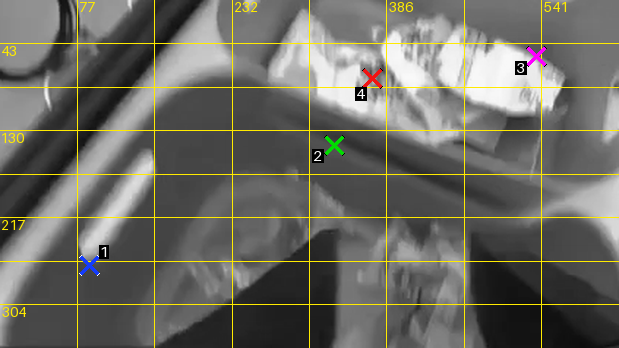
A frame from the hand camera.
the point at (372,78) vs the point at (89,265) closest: the point at (89,265)
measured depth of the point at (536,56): 28.3 centimeters
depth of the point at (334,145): 22.6 centimeters
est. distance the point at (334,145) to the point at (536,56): 15.5 centimeters
